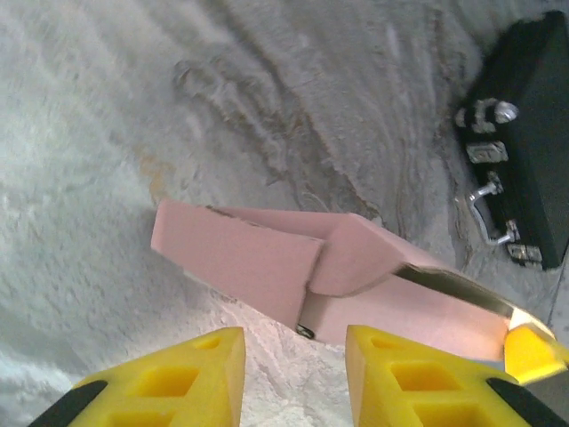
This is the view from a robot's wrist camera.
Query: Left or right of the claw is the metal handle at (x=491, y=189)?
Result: right
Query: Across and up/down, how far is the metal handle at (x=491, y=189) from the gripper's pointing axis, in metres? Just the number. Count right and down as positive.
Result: 0.244, 0.084
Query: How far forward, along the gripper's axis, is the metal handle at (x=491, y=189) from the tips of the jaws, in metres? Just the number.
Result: 0.332
